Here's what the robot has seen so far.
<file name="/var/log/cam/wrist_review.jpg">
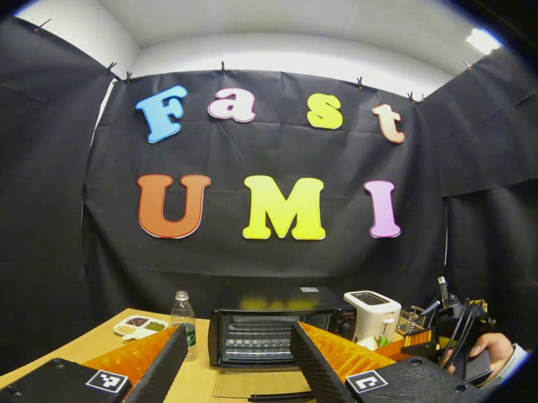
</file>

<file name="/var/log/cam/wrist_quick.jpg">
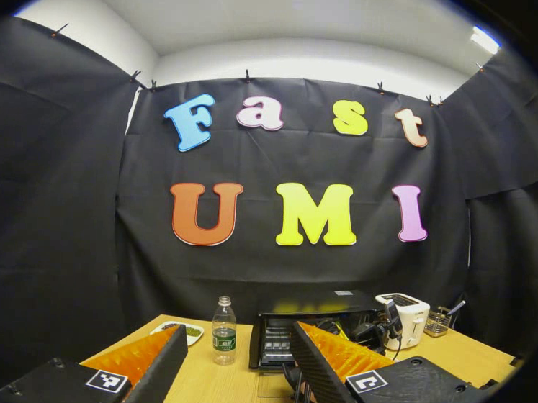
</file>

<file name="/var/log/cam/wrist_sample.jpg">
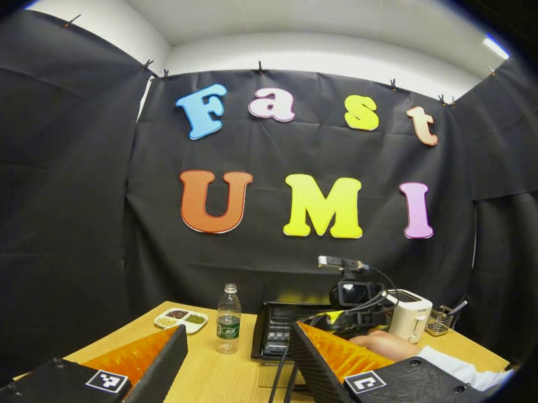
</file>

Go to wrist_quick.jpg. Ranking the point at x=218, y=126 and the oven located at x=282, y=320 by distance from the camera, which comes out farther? The point at x=218, y=126.
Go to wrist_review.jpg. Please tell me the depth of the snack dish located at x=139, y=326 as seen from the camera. Roughly 54.5 cm.
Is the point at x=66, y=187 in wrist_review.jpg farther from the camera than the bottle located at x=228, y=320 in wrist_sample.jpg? Yes.
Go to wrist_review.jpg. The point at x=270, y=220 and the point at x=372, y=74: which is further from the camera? The point at x=372, y=74.
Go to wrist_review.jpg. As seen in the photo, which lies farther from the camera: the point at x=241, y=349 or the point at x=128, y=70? The point at x=128, y=70.
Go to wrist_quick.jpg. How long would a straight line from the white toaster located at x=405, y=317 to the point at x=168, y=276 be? Roughly 93.3 cm.
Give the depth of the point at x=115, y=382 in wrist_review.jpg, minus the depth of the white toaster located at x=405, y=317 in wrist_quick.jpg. -44.4 cm.
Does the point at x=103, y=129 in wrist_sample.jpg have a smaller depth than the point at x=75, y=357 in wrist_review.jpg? No.
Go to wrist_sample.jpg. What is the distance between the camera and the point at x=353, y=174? Roughly 100.8 cm.
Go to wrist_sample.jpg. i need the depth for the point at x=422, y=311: Roughly 48.2 cm.
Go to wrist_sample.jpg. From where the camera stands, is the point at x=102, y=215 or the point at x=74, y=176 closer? The point at x=74, y=176.
